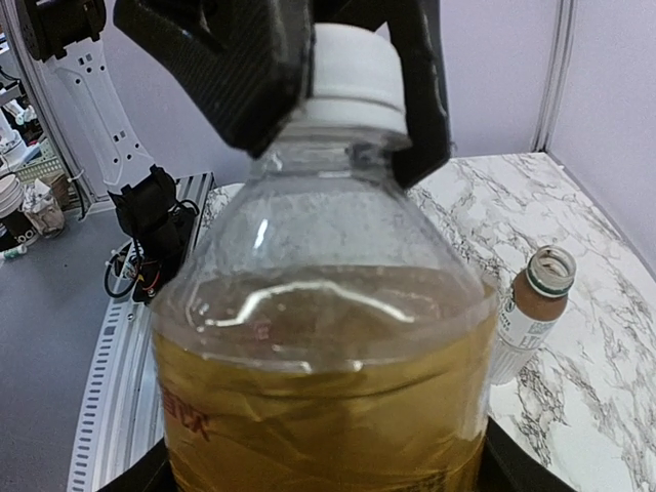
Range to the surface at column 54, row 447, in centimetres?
29.9 cm.
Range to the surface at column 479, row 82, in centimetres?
58.9 cm.
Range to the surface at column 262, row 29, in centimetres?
4.0 cm.
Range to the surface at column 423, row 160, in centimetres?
6.7 cm.
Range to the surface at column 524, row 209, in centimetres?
52.0 cm.
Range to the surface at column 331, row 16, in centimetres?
9.1 cm.
